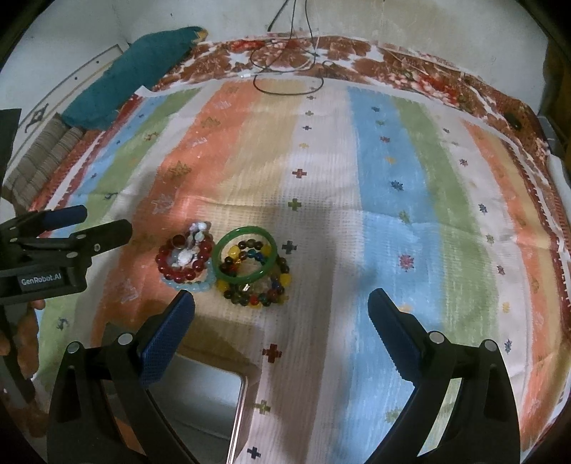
Prompt: Give me the range from the camera to the silver tin at (200, 407).
[a] 16 mm
[b] 31 mm
[c] 59 mm
[d] 112 mm
Response: [d] 112 mm

Prompt: Where along the depth axis is the striped cloth at (410, 200), counting from the camera?
[a] 495 mm
[b] 263 mm
[c] 140 mm
[d] 932 mm
Response: [b] 263 mm

Prompt: farther from camera: the point at (127, 212) than the point at (119, 327)?
[a] No
[b] Yes
Response: [b] Yes

Prompt: In terms of depth, which comes first from the camera: the point at (269, 145) or the point at (305, 258)?
[a] the point at (305, 258)
[b] the point at (269, 145)
Response: [a] the point at (305, 258)

Prompt: depth check: the point at (188, 359) beyond the point at (184, 125)?
[a] Yes
[b] No
Response: [b] No

